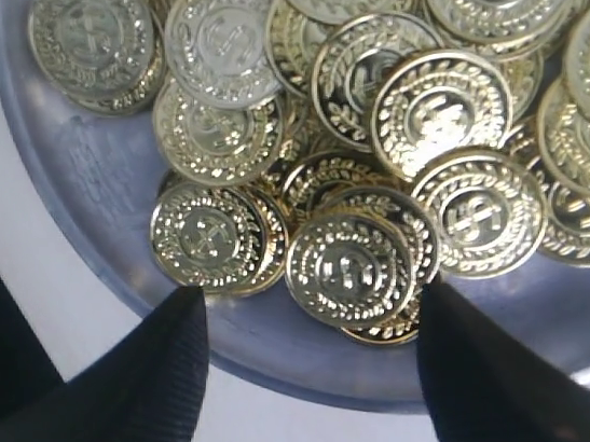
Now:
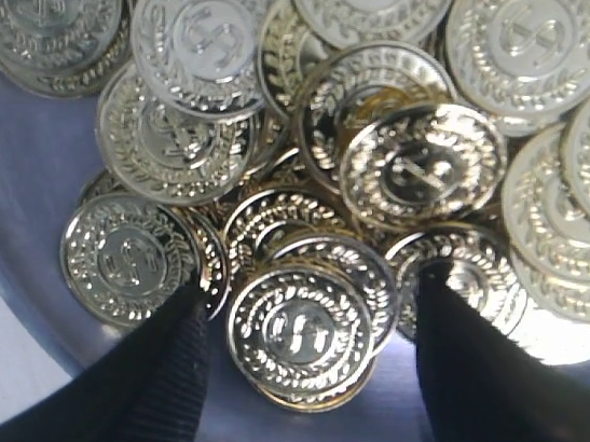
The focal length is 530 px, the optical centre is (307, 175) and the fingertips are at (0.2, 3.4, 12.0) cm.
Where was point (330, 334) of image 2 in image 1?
[374, 267]
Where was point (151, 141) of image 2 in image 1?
[200, 137]
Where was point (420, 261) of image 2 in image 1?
[444, 192]
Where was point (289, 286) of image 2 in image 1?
[327, 233]
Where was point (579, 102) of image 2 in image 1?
[558, 17]
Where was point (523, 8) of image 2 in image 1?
out of view
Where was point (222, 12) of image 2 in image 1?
[234, 17]
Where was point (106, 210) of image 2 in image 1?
[179, 198]
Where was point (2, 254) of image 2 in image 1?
[102, 254]
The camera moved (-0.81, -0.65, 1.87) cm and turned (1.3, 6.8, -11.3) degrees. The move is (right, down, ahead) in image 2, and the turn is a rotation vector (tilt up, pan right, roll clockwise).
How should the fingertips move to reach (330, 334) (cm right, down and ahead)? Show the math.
Same point in image 1: (374, 267)
Lens distortion: small
With the camera's turn undone = (374, 267) rotated by (-1.3, -6.8, 11.3) degrees = (291, 284)
Disparity in y = 284 - 334 = -50 px
Pixels from centre = 284 - 175 = 109 px
Depth = (focal length × move down - pixels from centre × move ahead) / disparity = (530 × (-0.65) - 109 × 1.87) / (-50) = (-344.5 - 203.83) / (-50) = -548.33 / (-50) = 11.0 cm
Right of the camera = (x - centre x) × depth / focal length = (330 - 307) × 11.0 / 530 = 0.5 cm
Down from the camera = (y - centre y) × depth / focal length = (334 - 175) × 11.0 / 530 = 3.3 cm
Offset = (right, down, depth) - fingertips = (0.5, 3.3, 11.0) - (0.2, 3.4, 12.0) = (0.3, -0.1, -1.0) cm
Between the fingers? yes
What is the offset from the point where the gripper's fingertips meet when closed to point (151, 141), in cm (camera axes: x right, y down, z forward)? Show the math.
Same point in image 1: (200, 137)
Lens distortion: small
With the camera's turn undone = (200, 137) rotated by (-1.3, -6.8, 11.3) degrees = (142, 121)
Disparity in y = 121 - 141 = -20 px
Pixels from centre = 121 - 175 = -54 px
Depth = (focal length × move down - pixels from centre × move ahead) / disparity = (530 × (-0.65) - (-54) × 1.87) / (-20) = (-344.5 - (-100.98)) / (-20) = -243.52 / (-20) = 12.2 cm
Right of the camera = (x - centre x) × depth / focal length = (151 - 307) × 12.2 / 530 = -3.6 cm
Down from the camera = (y - centre y) × depth / focal length = (141 - 175) × 12.2 / 530 = -0.8 cm
Offset = (right, down, depth) - fingertips = (-3.6, -0.8, 12.2) - (0.2, 3.4, 12.0) = (-3.8, -4.2, 0.2) cm
Between the fingers? no
